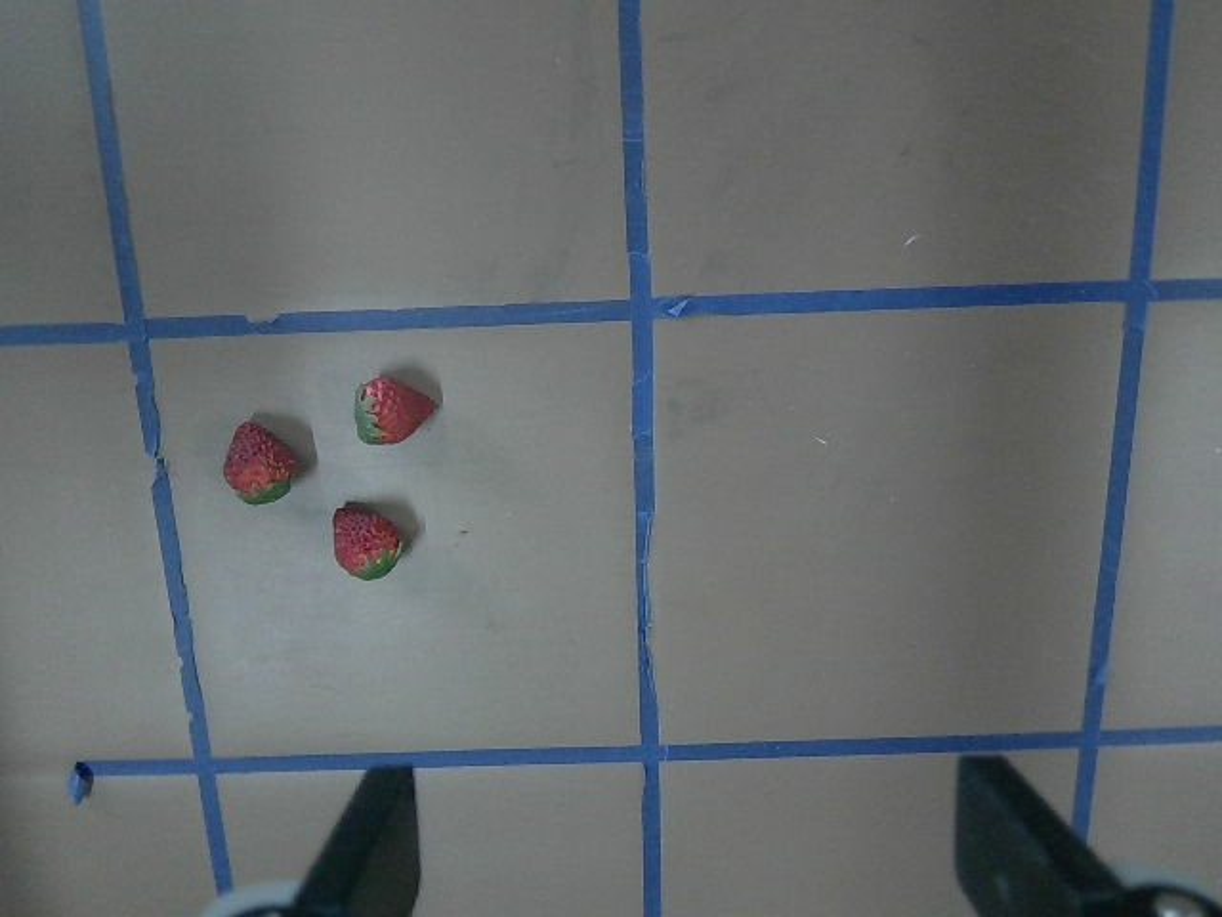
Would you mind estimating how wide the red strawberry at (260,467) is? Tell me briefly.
I'd say 1.3 inches.
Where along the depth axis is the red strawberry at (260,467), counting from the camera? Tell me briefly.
About 16.2 inches from the camera.
